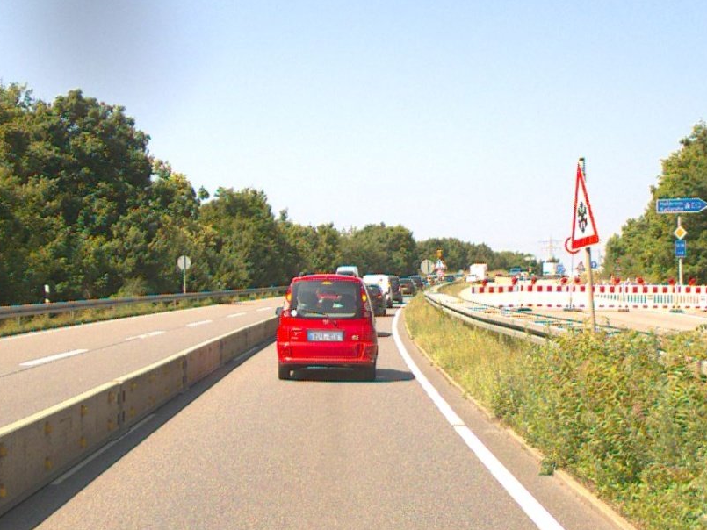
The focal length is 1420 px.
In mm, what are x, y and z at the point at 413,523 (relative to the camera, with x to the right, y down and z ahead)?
(380, 1585, 9079)

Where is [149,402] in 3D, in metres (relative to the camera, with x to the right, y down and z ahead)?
(-2.35, 1.51, 16.36)

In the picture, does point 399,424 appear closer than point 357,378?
Yes

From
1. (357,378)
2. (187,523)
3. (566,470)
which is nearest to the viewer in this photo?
(187,523)

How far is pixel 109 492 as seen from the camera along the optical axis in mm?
10290

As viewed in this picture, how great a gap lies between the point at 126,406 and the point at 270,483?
426 centimetres

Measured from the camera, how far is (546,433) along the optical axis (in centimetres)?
1203

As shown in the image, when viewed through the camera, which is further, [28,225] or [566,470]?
[28,225]

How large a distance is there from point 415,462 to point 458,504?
2.44 metres

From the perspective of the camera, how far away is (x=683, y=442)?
8964 millimetres

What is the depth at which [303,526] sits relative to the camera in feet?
29.4

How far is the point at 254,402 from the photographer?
18.3 m

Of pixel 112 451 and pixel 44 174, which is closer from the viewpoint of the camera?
pixel 112 451

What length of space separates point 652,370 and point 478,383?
885cm

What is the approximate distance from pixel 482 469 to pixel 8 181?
1971 inches

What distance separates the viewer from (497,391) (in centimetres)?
1657

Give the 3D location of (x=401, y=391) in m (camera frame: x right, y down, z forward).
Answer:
(0.70, 1.75, 20.41)

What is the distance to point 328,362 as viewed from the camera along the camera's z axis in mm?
22306

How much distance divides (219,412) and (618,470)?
7.65m

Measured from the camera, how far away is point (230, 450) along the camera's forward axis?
13.1 m

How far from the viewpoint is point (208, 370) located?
23.5 m

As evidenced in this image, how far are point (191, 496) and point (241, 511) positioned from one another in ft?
3.11

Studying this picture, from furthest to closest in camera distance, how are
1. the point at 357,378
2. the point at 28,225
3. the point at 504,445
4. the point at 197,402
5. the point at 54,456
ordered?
the point at 28,225 > the point at 357,378 > the point at 197,402 > the point at 504,445 > the point at 54,456
